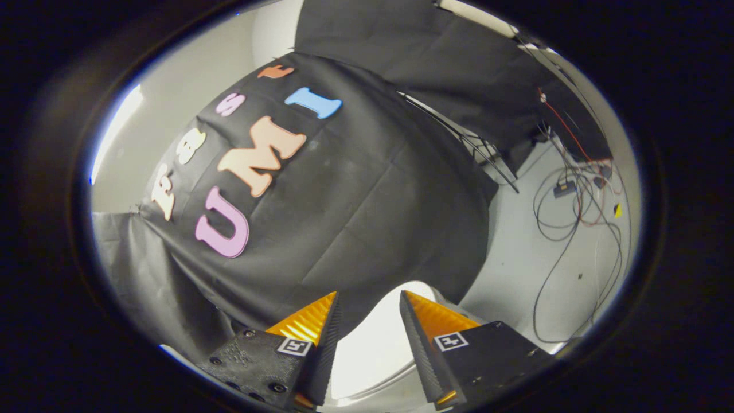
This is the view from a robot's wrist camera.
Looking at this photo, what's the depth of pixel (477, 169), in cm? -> Maybe 81.9 centimeters.
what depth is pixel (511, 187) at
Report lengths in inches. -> Approximately 28.3 inches.
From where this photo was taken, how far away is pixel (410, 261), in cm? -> It's about 69.4 centimeters away.
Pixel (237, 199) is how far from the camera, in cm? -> Close to 66.8 centimeters.
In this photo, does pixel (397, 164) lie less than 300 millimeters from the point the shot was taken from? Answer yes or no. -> No
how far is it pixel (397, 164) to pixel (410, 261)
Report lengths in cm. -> Looks like 43.6 centimeters.
